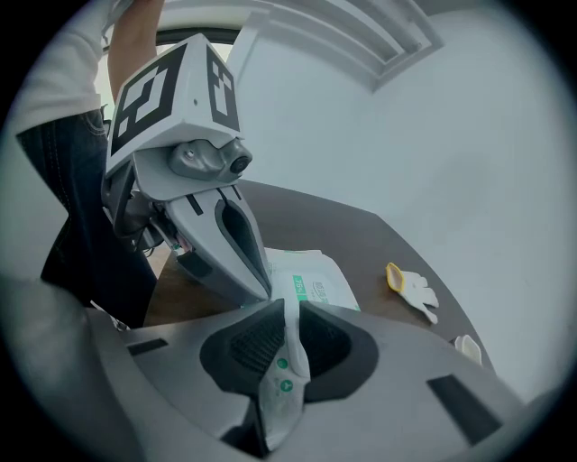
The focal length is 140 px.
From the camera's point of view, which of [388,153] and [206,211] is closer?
[206,211]

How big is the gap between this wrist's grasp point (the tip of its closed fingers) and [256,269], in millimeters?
39

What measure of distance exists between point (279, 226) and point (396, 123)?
3.282 feet

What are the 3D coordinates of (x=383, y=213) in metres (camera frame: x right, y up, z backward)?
(0.536, 0.112, -0.692)

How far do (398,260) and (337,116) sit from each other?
894 millimetres

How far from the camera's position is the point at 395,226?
61.7 cm

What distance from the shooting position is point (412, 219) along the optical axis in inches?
20.84

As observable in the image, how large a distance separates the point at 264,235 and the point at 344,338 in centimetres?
23.4

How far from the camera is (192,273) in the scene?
0.094 meters

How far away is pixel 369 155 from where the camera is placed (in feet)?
2.525

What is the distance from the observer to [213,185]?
106 millimetres

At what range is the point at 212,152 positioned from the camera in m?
0.094

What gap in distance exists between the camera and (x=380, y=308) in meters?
0.196

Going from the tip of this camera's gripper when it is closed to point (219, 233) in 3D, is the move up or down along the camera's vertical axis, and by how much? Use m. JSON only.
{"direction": "up", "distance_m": 0.053}

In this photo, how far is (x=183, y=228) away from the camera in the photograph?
0.244 feet

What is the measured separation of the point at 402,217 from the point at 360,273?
1.850ft

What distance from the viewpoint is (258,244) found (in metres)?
0.139

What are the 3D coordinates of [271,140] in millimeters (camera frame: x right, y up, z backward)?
(-108, 550, -718)

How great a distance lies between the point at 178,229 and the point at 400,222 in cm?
82.0

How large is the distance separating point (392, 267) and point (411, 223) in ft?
1.539

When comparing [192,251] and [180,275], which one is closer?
[192,251]

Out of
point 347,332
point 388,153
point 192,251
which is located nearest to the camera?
point 347,332

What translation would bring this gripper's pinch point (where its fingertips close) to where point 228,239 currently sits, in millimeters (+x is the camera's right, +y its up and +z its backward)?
(-44, 48, -1)

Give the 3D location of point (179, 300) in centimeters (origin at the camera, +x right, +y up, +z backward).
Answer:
(-12.6, -7.7, -12.2)

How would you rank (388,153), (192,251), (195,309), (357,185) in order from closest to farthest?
1. (192,251)
2. (195,309)
3. (388,153)
4. (357,185)

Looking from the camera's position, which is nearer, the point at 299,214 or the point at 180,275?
the point at 180,275

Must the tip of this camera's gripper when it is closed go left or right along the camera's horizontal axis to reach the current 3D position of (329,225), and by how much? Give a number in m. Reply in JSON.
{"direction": "right", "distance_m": 0.123}
